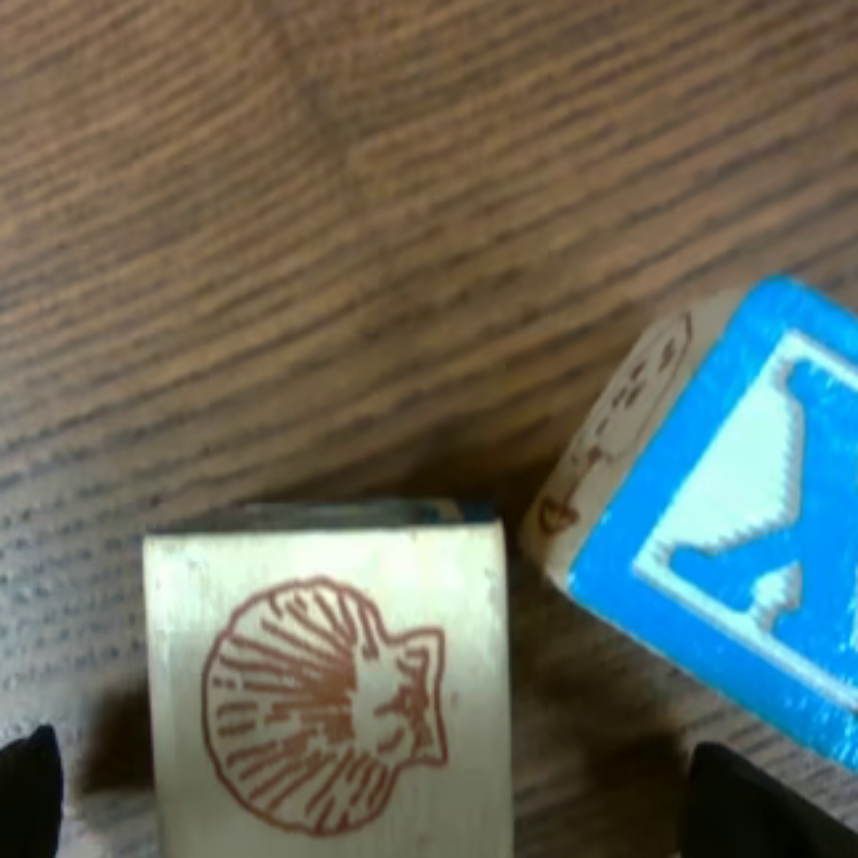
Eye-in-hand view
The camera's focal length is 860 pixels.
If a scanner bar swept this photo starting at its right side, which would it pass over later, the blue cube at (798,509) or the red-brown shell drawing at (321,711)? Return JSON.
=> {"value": "the red-brown shell drawing"}
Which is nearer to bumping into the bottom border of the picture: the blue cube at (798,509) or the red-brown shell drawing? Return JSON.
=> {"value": "the red-brown shell drawing"}
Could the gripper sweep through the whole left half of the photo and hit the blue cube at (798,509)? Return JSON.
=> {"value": "no"}
